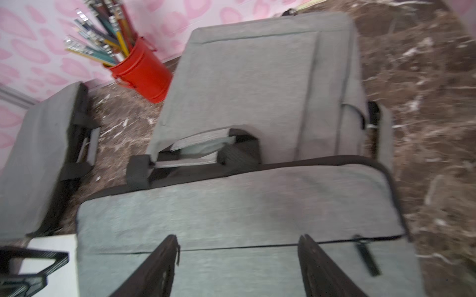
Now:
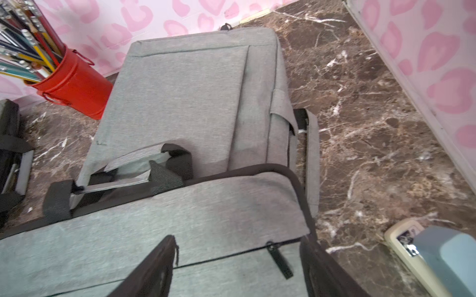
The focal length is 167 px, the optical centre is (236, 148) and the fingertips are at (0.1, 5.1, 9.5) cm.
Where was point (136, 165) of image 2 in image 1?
[199, 147]
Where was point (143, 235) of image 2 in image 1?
[220, 212]
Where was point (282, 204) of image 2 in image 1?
[373, 198]
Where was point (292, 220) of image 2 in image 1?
[384, 217]
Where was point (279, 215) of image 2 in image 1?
[369, 210]
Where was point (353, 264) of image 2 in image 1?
[430, 276]
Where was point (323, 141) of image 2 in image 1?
[396, 139]
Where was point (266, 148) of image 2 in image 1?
[336, 140]
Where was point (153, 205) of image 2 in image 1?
[230, 185]
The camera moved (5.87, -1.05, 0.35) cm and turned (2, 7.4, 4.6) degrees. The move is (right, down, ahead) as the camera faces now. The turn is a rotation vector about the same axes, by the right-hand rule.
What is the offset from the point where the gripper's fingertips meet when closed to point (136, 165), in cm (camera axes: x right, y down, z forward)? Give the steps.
In image 1: (199, 147)
Lens distortion: small
With the camera's turn undone = (199, 147) rotated by (-2, -7.4, -4.6) degrees = (176, 157)
Shift in x = 176 - 136 = 40 px
Pixels from centre = 176 - 236 = -60 px
Depth = (focal length * move right - pixels from centre * move ahead) / shift = (167 * 5.87 - (-60) * 0.35) / 40 = (980.29 - (-21)) / 40 = 1001.29 / 40 = 25.0 cm
Right of the camera ≈ -14.9 cm
Down from the camera ≈ 2.3 cm
Offset = (right, down, depth) - fingertips = (-14.9, 2.3, 25.0) - (0.1, 5.1, 9.5) = (-15.0, -2.8, 15.5) cm
Between the fingers? no
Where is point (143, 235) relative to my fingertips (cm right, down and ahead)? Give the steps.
In image 1: (220, 212)
Lens distortion: small
With the camera's turn undone = (220, 212) rotated by (-2, -7.4, -4.6) degrees = (203, 222)
Shift in x = 203 - 143 = 60 px
Pixels from centre = 203 - 236 = -33 px
Depth = (focal length * move right - pixels from centre * move ahead) / shift = (167 * 5.87 - (-33) * 0.35) / 60 = (980.29 - (-11.55)) / 60 = 991.84 / 60 = 16.5 cm
Right of the camera ≈ -9.2 cm
Down from the camera ≈ 8.1 cm
Offset = (right, down, depth) - fingertips = (-9.2, 8.1, 16.5) - (0.1, 5.1, 9.5) = (-9.3, 3.0, 7.0) cm
Between the fingers? no
